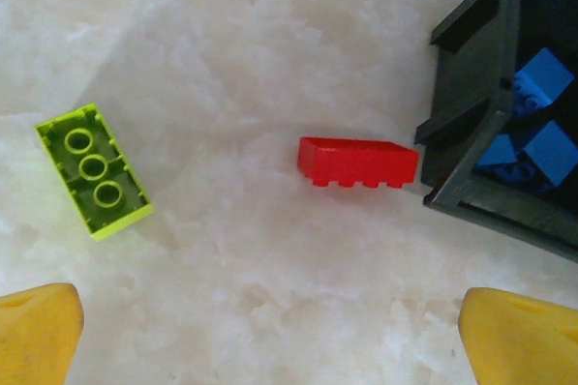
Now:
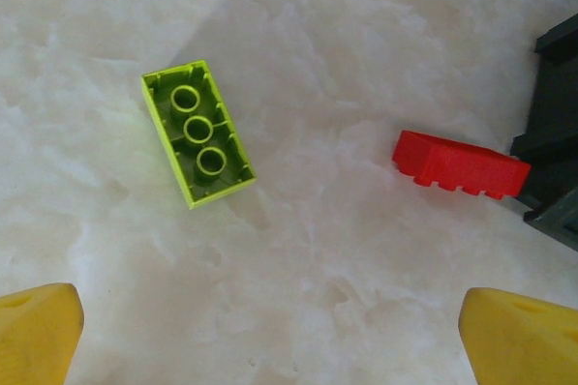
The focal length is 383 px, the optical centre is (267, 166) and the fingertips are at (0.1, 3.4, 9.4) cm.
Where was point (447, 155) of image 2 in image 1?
[339, 154]
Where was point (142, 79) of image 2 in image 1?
[36, 130]
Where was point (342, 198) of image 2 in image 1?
[250, 209]
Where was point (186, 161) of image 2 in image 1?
[84, 198]
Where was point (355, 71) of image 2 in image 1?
[254, 88]
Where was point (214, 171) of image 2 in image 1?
[111, 203]
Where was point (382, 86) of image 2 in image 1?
[282, 98]
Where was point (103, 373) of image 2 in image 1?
out of view
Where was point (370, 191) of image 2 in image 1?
[277, 198]
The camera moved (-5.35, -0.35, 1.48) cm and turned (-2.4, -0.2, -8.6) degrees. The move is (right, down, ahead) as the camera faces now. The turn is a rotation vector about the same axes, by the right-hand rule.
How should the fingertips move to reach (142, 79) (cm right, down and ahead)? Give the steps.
In image 1: (36, 130)
Lens distortion: small
With the camera's turn undone = (36, 130) rotated by (2.4, 0.2, 8.6) degrees = (45, 80)
Shift in x = 45 − 142 = -97 px
Pixels from centre = 45 − 267 = -222 px
Depth = (focal length × move right − pixels from centre × move ahead) ÷ shift = (383 × (-5.35) − (-222) × 1.48) ÷ (-97) = (-2049.05 − (-328.56)) ÷ (-97) = -1720.49 ÷ (-97) = 17.7 cm
Right of the camera = (x − centre x) × depth ÷ focal length = (142 − 267) × 17.7 ÷ 383 = -5.8 cm
Down from the camera = (y − centre y) × depth ÷ focal length = (79 − 166) × 17.7 ÷ 383 = -4.0 cm
From the fingertips = (right, down, depth) − fingertips = (-5.8, -4.0, 17.7) − (0.1, 3.4, 9.4) = (-5.9, -7.4, 8.3) cm
Would closing now pinch that exact spot? no
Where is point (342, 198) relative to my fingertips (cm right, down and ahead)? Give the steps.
In image 1: (250, 209)
Lens distortion: small
With the camera's turn undone = (250, 209) rotated by (2.4, 0.2, 8.6) degrees = (246, 190)
Shift in x = 246 − 342 = -96 px
Pixels from centre = 246 − 267 = -21 px
Depth = (focal length × move right − pixels from centre × move ahead) ÷ shift = (383 × (-5.35) − (-21) × 1.48) ÷ (-96) = (-2049.05 − (-31.08)) ÷ (-96) = -2017.97 ÷ (-96) = 21.0 cm
Right of the camera = (x − centre x) × depth ÷ focal length = (342 − 267) × 21.0 ÷ 383 = 4.1 cm
Down from the camera = (y − centre y) × depth ÷ focal length = (198 − 166) × 21.0 ÷ 383 = 1.8 cm
From the fingertips = (right, down, depth) − fingertips = (4.1, 1.8, 21.0) − (0.1, 3.4, 9.4) = (4.0, -1.6, 11.6) cm
Would closing now pinch that exact spot? no
